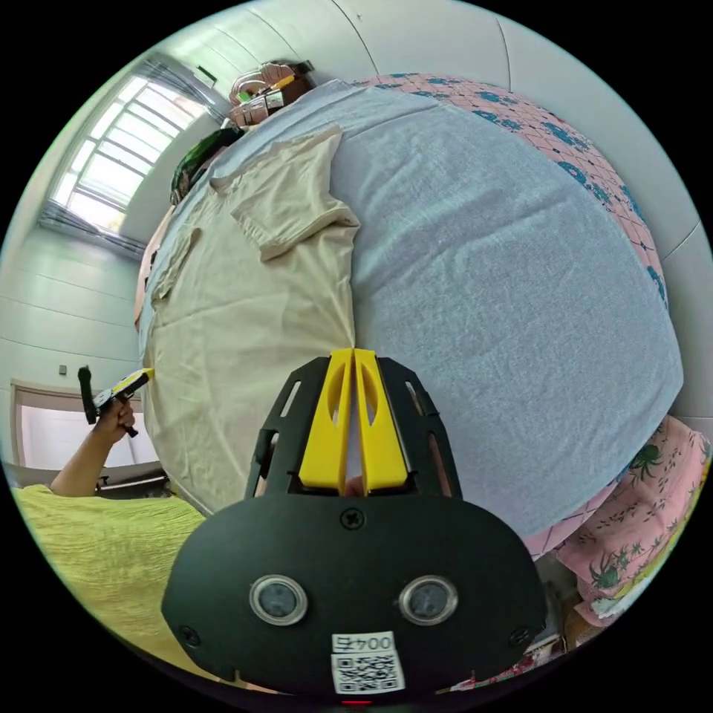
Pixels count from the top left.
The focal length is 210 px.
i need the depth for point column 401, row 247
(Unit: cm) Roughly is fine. ~22 cm
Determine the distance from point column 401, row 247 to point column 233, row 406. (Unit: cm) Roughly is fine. ~33 cm
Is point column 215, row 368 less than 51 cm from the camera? yes
